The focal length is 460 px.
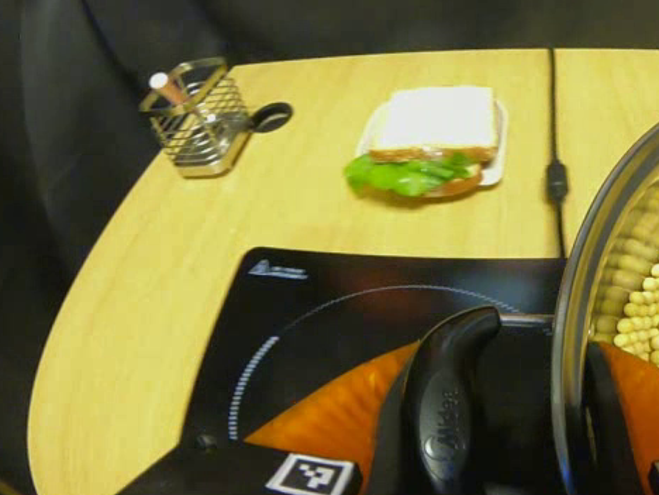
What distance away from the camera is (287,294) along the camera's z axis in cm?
30.4

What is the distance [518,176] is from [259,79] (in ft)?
1.408

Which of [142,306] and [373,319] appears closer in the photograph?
[373,319]

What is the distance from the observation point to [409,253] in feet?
1.126

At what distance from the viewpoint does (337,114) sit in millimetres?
494

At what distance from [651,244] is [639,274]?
1.6 cm

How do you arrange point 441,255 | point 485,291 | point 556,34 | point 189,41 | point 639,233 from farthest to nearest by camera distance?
point 189,41 → point 556,34 → point 441,255 → point 485,291 → point 639,233

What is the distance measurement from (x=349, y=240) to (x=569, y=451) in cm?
29.3

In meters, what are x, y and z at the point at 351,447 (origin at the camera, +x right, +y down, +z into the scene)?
(0.000, 0.053, 0.098)

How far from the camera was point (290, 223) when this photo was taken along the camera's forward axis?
1.342ft

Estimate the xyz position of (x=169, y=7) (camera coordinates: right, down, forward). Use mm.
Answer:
(-305, -406, 626)

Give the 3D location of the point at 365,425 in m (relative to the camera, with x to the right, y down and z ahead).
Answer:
(0.005, 0.051, 0.107)

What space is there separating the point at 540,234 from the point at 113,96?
72.6cm

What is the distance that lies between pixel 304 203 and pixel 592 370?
334 millimetres

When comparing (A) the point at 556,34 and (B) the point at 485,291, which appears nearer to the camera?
(B) the point at 485,291

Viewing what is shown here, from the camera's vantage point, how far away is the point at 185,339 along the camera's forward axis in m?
0.367

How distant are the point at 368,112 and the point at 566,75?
0.778 feet

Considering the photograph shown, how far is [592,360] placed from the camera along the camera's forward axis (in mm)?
114

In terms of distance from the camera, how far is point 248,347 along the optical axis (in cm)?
28.8

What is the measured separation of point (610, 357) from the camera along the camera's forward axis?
113 mm

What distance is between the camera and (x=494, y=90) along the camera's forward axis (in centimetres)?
43.9

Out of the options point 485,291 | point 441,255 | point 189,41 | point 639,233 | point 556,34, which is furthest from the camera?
point 189,41

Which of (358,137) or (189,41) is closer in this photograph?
(358,137)
